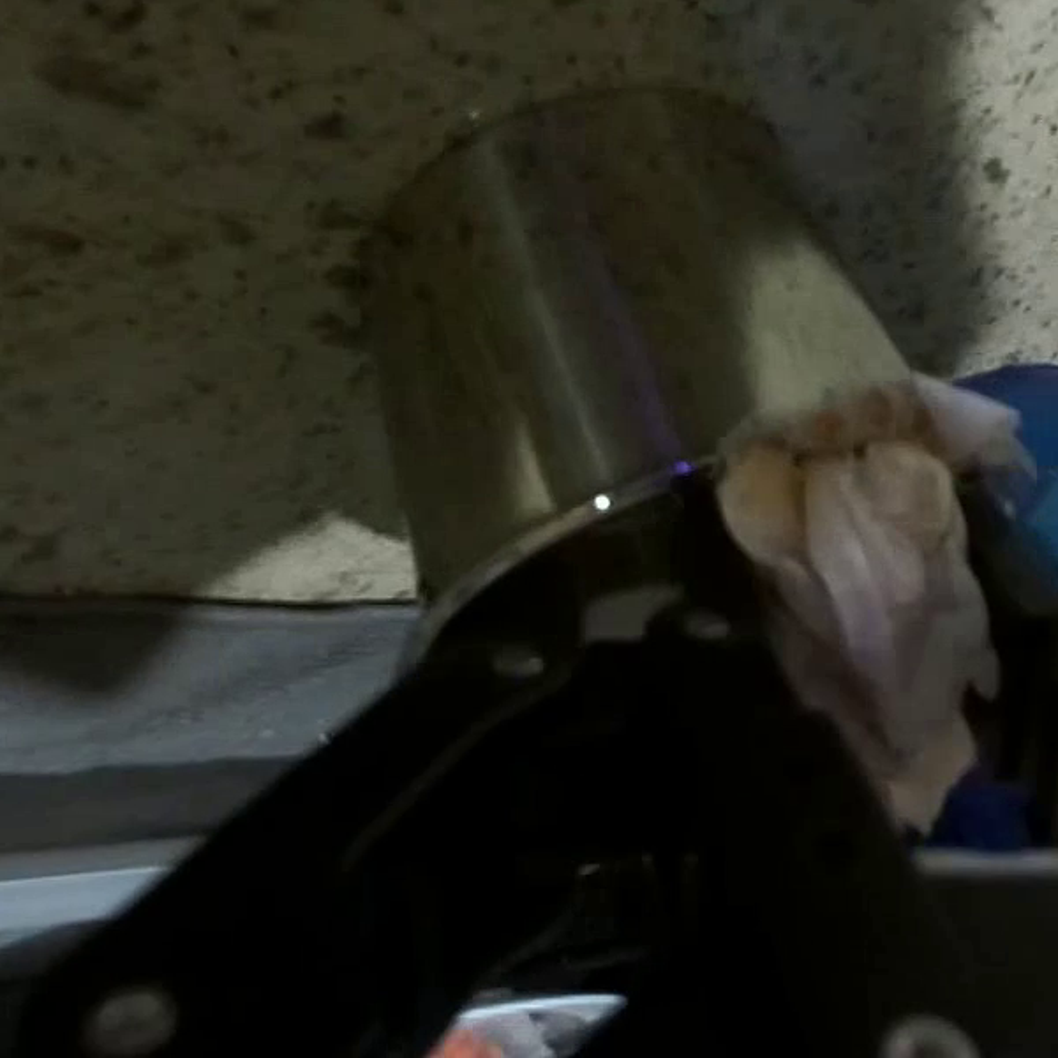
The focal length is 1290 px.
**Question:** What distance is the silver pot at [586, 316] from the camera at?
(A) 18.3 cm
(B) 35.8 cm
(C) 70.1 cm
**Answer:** A

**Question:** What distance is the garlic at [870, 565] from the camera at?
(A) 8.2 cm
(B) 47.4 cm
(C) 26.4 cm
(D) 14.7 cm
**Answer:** D

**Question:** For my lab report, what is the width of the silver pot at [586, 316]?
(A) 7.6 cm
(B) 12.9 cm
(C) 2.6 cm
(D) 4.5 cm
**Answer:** A

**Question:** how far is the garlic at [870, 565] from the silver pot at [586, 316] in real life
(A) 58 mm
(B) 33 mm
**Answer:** A

